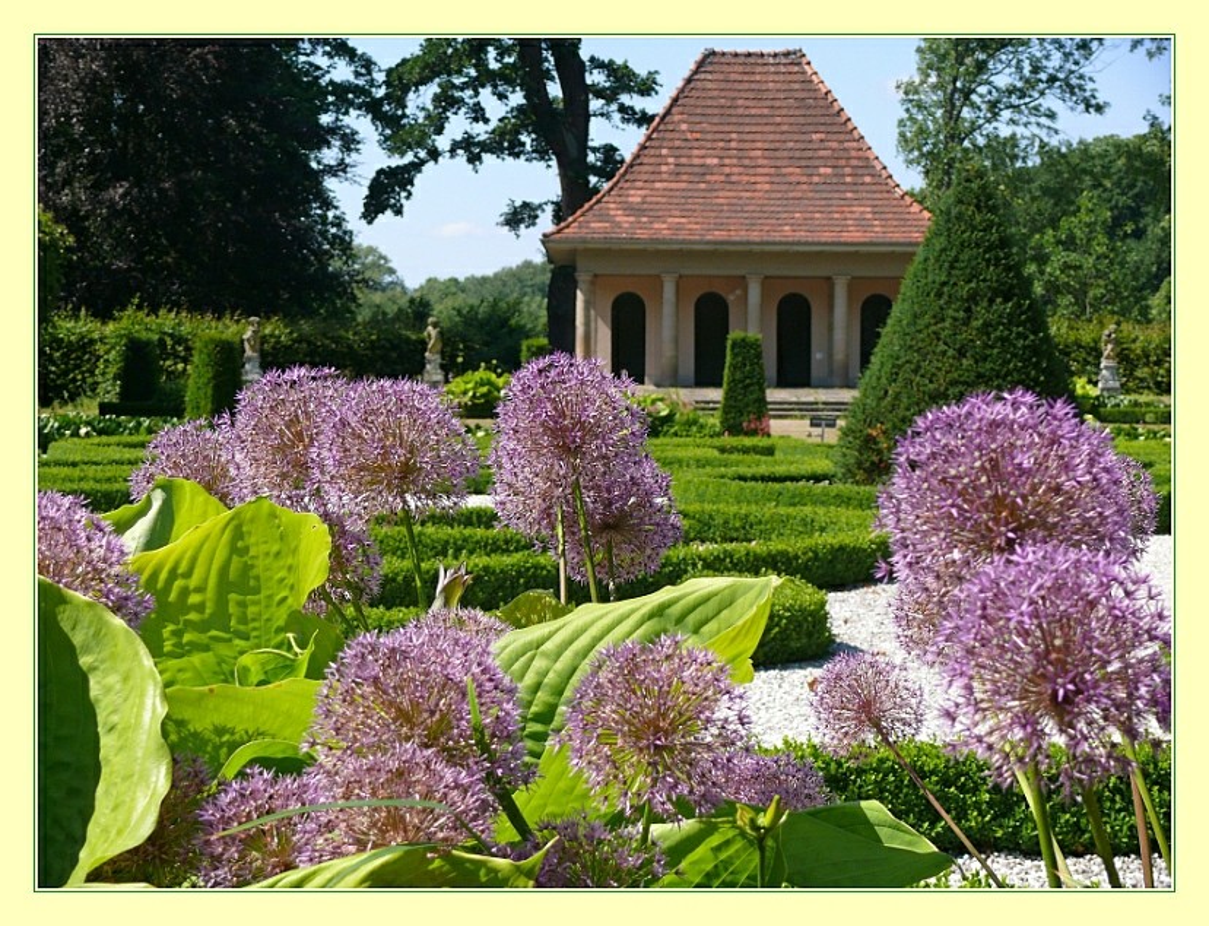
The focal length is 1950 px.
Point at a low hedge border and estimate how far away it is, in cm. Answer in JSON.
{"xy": [986, 798], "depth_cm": 368.7}
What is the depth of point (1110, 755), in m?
2.69
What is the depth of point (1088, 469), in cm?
271.8
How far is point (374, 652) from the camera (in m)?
2.70
